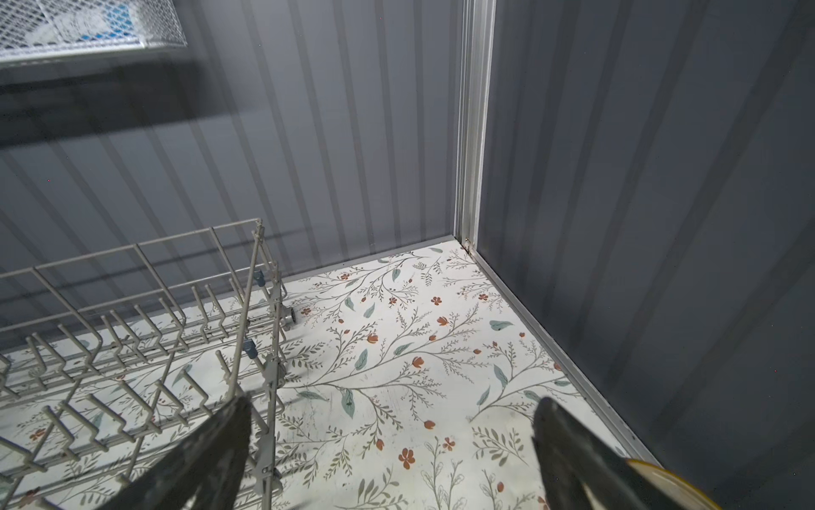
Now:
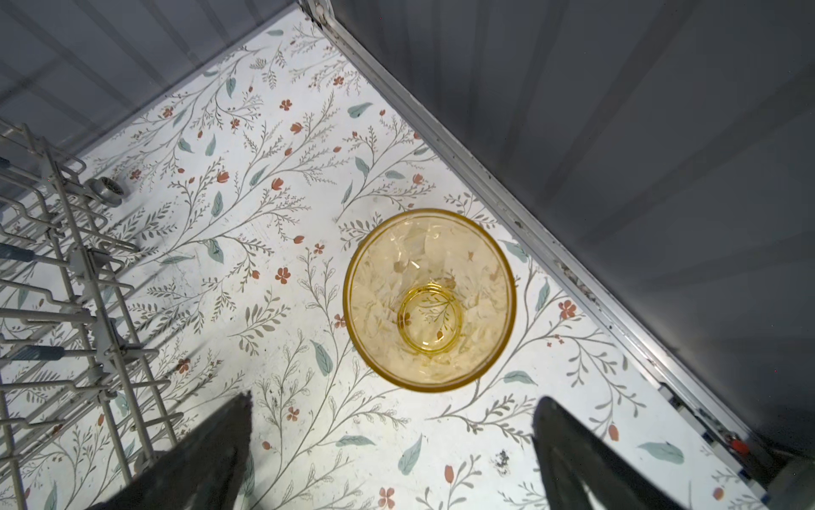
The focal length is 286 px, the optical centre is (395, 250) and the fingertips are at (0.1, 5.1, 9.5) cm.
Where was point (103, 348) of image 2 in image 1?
[263, 464]
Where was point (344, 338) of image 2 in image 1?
out of view
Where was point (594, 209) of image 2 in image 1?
out of view
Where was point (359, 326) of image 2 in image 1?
out of view
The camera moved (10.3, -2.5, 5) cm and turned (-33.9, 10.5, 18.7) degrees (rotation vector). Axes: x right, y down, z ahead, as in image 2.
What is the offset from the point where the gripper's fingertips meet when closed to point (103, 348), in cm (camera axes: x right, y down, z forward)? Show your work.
Same point in image 1: (263, 464)
Lens distortion: small
Corrected for the turn = (263, 464) rotated by (33.9, -10.5, -18.7) degrees = (275, 305)
Disparity in x = 275 - 103 = 172 px
Pixels from centre = 275 - 395 = -120 px
Depth = (focal length × move right - pixels from centre × move ahead) / disparity = (286 × 10.3 - (-120) × 5) / 172 = (2945.8 - (-600)) / 172 = 3545.8 / 172 = 20.6 cm
Right of the camera ≈ -21.1 cm
Down from the camera ≈ 6.6 cm
Offset = (right, down, depth) - fingertips = (-21.1, 6.6, 20.6) - (0.1, 5.1, 9.5) = (-21.2, 1.5, 11.1) cm
Would closing now pinch that exact spot? no
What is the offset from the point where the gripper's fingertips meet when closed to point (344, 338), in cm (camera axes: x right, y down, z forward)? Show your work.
Same point in image 1: out of view, so can't triangulate
Estimated depth ≈ 27.3 cm
Right of the camera ≈ -4.8 cm
Down from the camera ≈ 7.8 cm
Offset = (right, down, depth) - fingertips = (-4.8, 7.8, 27.3) - (0.1, 5.1, 9.5) = (-4.9, 2.7, 17.8) cm
Would closing now pinch that exact spot? no
